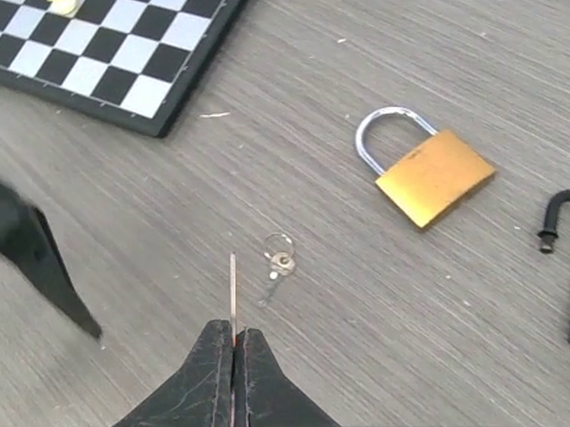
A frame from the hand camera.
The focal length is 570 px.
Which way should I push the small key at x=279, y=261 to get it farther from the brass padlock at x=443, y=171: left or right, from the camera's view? left
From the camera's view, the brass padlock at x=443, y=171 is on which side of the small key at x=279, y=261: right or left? right
